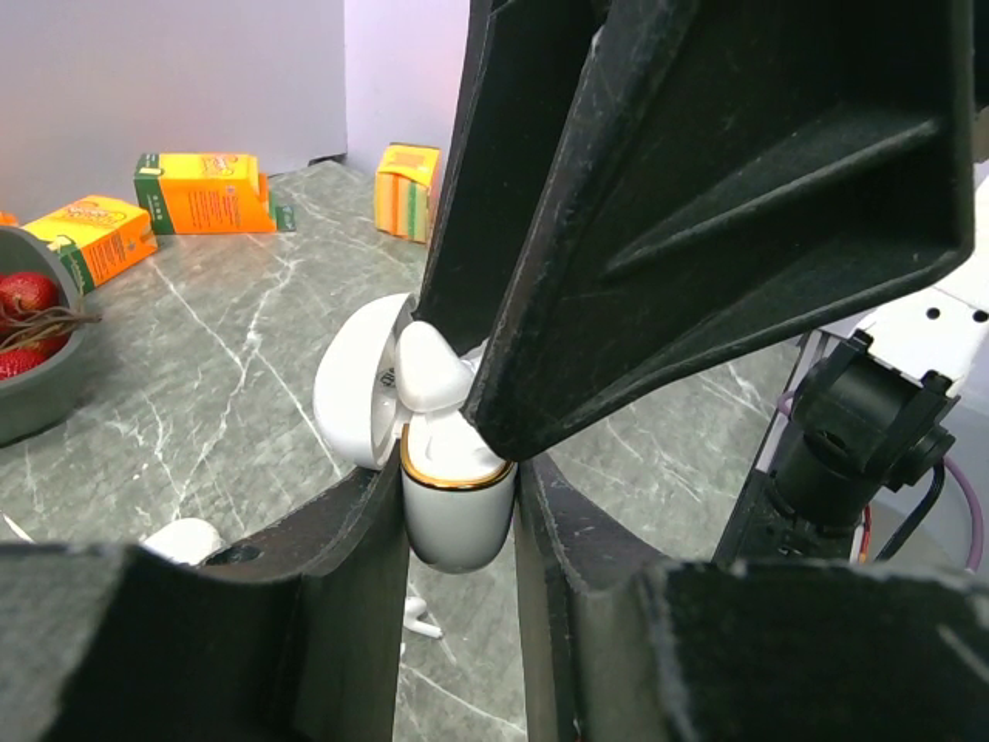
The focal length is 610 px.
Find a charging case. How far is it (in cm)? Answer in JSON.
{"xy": [458, 487], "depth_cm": 10.6}
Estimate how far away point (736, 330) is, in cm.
9.8
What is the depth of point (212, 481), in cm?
42.6
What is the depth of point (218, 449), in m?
0.449
